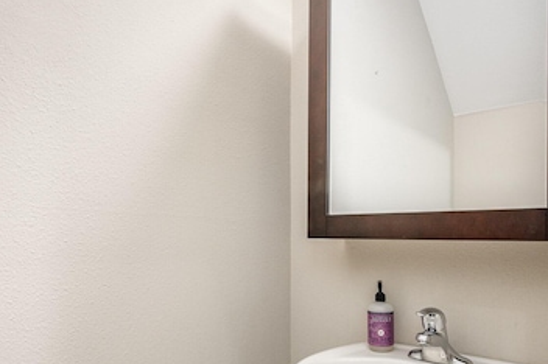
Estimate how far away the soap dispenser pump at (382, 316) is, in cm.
106.5
